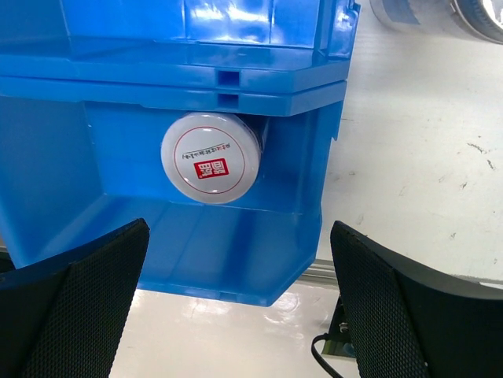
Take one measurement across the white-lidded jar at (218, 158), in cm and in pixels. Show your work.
Actual span ≈ 6.2 cm
Opposite edges: (161, 158), (260, 158)
Span in the image = 260 - 161 = 99 px
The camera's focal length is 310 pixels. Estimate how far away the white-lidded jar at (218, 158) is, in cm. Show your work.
Distance = focal length × actual span / span in the image = 310 × 6.2 / 99 = 19.4 cm
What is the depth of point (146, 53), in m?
0.19
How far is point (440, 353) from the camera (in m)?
0.07
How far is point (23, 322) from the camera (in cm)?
6.9
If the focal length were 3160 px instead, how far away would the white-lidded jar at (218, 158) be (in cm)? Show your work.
Distance = focal length × actual span / span in the image = 3160 × 6.2 / 99 = 197.9 cm
